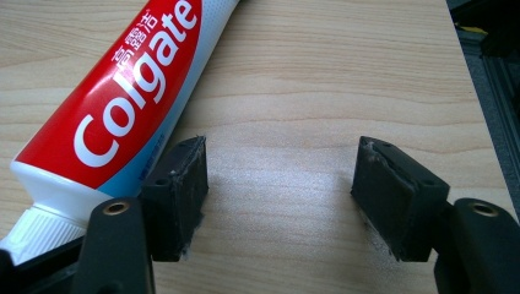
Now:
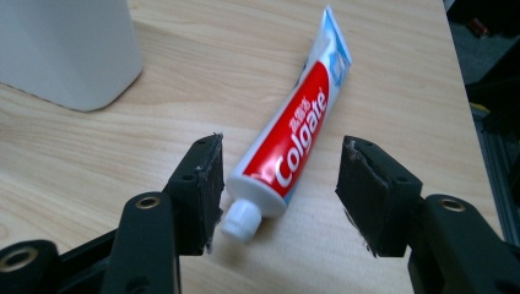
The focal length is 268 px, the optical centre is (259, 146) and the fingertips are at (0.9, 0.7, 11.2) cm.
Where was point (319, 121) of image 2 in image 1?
[183, 46]
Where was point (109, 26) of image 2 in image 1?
out of view
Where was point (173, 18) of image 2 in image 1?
out of view
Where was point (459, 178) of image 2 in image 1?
[432, 102]
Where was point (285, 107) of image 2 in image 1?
[120, 35]
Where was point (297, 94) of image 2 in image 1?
[140, 14]
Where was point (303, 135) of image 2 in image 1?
[141, 71]
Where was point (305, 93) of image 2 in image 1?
[152, 7]
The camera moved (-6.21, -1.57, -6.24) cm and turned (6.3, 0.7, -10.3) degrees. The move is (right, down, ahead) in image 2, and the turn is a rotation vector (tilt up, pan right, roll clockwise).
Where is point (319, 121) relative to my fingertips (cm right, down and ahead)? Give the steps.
Same point in image 1: (183, 46)
Lens distortion: small
Without the rotation = (183, 46) rotated by (-6.3, -0.7, 10.3) degrees = (198, 66)
Disparity in x = 198 - 319 = -121 px
Pixels from centre = 198 - 259 = -61 px
Depth = (focal length × move right - pixels from centre × move ahead) / disparity = (268 × (-6.21) - (-61) × (-6.24)) / (-121) = (-1664.28 - 380.64) / (-121) = -2044.92 / (-121) = 16.9 cm
Right of the camera = (x - centre x) × depth / focal length = (319 - 259) × 16.9 / 268 = 3.8 cm
Down from the camera = (y - centre y) × depth / focal length = (121 - 146) × 16.9 / 268 = -1.6 cm
From the fingertips = (right, down, depth) - fingertips = (3.8, -1.6, 16.9) - (0.9, 0.7, 11.2) = (2.9, -2.3, 5.7) cm
Would the fingertips close on that exact spot? no
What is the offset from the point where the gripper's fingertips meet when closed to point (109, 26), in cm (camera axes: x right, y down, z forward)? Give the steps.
Same point in image 1: out of view, so can't triangulate
Depth by eye ≈ 16.8 cm
Right of the camera ≈ -9.5 cm
Down from the camera ≈ -7.7 cm
From the fingertips = (right, down, depth) - fingertips = (-9.5, -7.7, 16.8) - (0.9, 0.7, 11.2) = (-10.4, -8.4, 5.6) cm
Would the fingertips close on that exact spot? no
